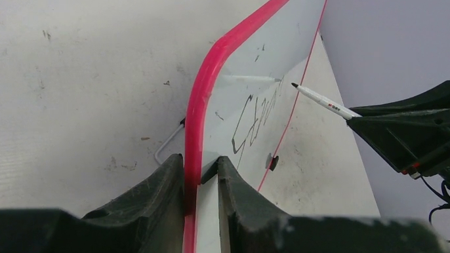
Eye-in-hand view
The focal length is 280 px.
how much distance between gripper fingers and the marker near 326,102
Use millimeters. 205
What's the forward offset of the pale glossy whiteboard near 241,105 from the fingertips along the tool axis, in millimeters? 31
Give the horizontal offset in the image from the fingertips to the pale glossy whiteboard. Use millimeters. right: 23
